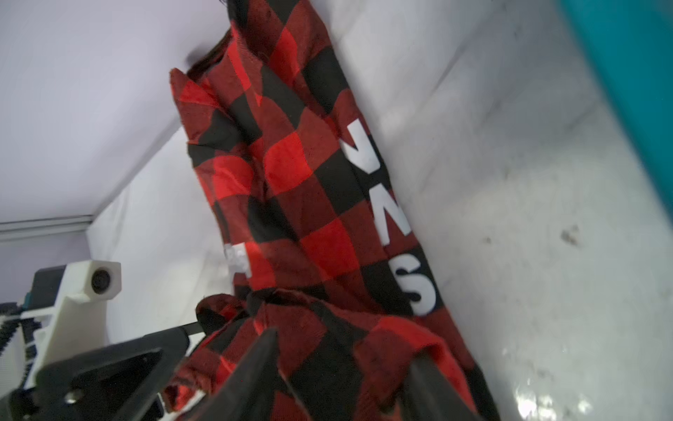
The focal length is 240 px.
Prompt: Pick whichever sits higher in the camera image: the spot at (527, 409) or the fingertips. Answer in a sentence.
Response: The fingertips are higher in the camera image.

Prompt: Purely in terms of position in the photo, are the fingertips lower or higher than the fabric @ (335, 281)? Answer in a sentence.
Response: In the photo, the fingertips appear lower than the fabric @ (335, 281).

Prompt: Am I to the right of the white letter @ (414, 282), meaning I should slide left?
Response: no

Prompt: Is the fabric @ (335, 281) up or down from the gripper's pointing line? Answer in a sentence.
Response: In gripper coordinates, the vertical direction toward the fabric @ (335, 281) is down.

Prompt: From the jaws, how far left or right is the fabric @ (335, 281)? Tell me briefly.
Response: Should be 0.3 centimeters right.

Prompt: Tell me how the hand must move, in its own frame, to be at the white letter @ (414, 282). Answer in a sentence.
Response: You'd move 5.4 centimeters right, 2.2 centimeters down and 5.2 centimeters forward.

